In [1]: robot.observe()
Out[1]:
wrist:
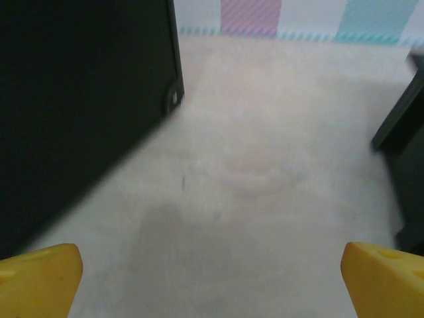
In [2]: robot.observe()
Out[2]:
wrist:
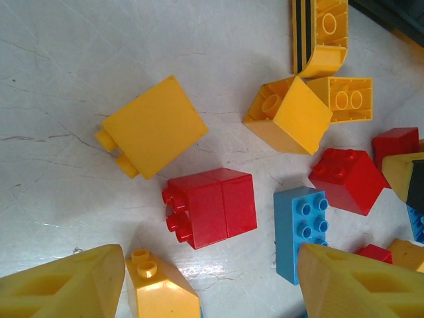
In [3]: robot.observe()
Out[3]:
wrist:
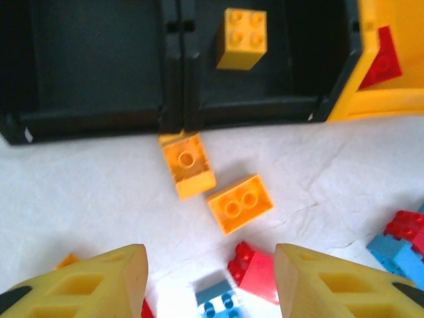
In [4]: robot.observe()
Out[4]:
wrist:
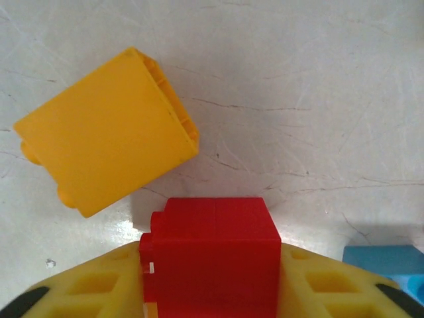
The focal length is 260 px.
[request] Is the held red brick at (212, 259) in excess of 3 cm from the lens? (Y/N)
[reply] Y
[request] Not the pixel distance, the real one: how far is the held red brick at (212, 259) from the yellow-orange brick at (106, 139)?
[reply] roughly 4.6 cm
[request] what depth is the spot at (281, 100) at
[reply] I'd say 9.7 cm.
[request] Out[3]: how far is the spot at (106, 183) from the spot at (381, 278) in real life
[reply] About 20.0 cm apart.
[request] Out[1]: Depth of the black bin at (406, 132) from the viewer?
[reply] Somewhere near 20.3 cm.
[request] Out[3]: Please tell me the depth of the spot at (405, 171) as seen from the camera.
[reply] I'd estimate 26.6 cm.
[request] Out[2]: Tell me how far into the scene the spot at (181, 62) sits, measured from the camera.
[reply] I'd estimate 15.0 cm.
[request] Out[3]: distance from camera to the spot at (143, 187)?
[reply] Roughly 22.2 cm from the viewpoint.
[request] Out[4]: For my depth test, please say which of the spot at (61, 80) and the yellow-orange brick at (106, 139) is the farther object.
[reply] The spot at (61, 80), by depth.
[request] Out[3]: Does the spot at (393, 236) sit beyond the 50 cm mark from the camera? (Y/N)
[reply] N
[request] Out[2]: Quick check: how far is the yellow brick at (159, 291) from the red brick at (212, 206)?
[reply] I get 4.7 cm.
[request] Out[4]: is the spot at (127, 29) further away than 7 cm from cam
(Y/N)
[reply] Y
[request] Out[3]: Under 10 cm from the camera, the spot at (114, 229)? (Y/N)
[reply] N
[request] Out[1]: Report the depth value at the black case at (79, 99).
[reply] About 16.2 cm from the camera.
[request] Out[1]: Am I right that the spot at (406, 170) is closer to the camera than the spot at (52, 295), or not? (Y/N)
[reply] N
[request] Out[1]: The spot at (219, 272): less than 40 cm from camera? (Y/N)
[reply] Y
